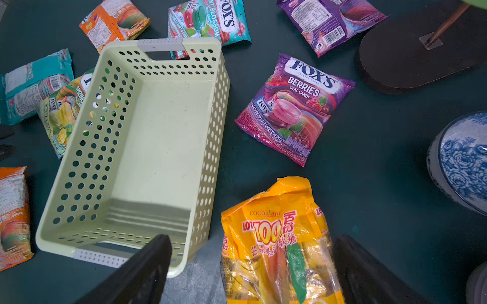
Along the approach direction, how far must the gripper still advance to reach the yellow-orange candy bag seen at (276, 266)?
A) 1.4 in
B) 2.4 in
B
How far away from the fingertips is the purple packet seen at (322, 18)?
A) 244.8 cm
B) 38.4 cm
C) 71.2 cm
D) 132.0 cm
B
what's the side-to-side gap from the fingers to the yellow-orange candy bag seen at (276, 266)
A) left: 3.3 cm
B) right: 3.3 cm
B
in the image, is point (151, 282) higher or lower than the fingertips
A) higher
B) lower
B
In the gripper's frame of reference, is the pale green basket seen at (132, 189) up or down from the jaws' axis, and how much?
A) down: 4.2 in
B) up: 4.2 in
A
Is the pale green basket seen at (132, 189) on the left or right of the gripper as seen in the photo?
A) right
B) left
B
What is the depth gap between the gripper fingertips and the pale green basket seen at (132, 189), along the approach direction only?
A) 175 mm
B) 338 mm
A
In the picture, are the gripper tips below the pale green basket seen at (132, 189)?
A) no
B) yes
B
